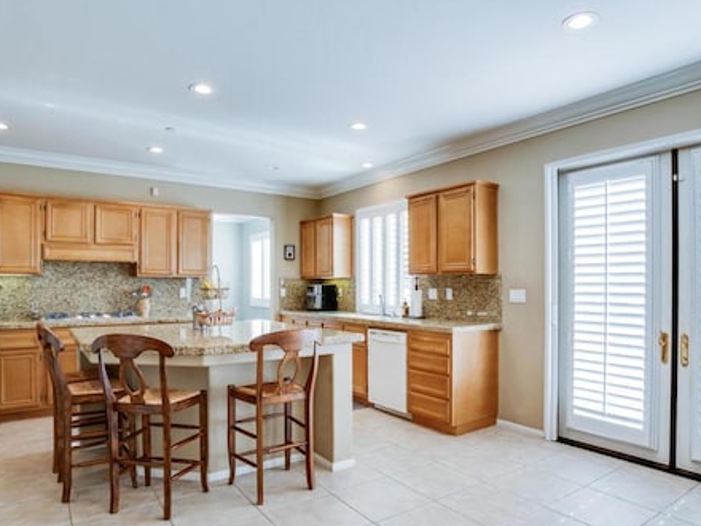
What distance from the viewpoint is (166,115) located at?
4209mm

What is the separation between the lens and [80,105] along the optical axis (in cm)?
395

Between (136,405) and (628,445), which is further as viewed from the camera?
(628,445)

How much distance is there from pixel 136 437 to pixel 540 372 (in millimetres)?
3153

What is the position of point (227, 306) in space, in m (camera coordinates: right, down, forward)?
(-2.42, 0.88, 9.69)

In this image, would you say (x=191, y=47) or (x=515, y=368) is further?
(x=515, y=368)

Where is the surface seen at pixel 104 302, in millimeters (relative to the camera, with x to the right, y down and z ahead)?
(-2798, 458, 5665)

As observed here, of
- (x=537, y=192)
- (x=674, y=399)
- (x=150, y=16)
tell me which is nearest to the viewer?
(x=150, y=16)

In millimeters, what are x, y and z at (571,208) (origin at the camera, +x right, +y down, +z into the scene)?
(1821, -447, 3948)

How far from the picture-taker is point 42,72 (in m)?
3.38

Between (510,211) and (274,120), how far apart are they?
224 centimetres

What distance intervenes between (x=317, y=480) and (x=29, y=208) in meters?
4.09

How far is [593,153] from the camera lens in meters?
3.74

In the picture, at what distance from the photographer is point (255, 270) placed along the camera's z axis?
925cm

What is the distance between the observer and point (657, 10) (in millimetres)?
2512

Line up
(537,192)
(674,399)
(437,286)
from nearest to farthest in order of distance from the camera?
(674,399) < (537,192) < (437,286)

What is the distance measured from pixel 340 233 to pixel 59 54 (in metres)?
3.76

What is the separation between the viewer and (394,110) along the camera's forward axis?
13.2 feet

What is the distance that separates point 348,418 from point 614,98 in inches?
120

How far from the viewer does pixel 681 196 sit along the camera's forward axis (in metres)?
3.25

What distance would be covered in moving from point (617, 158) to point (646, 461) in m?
2.25

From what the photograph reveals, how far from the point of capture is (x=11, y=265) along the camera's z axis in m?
4.99
